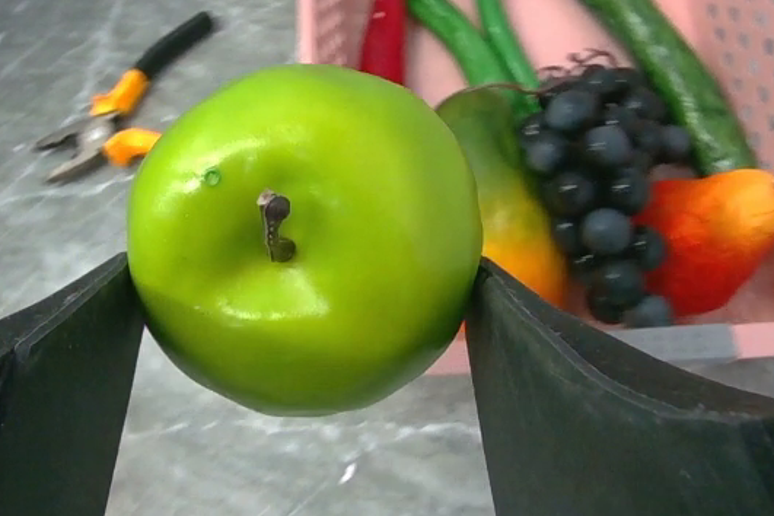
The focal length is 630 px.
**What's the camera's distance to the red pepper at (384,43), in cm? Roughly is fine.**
Roughly 34 centimetres from the viewpoint.

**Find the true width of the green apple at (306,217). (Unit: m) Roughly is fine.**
Maybe 0.07 metres.

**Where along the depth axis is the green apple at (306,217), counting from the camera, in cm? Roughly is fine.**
It's 12 centimetres away.

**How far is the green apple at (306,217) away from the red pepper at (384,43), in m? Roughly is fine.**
About 0.24 metres apart.

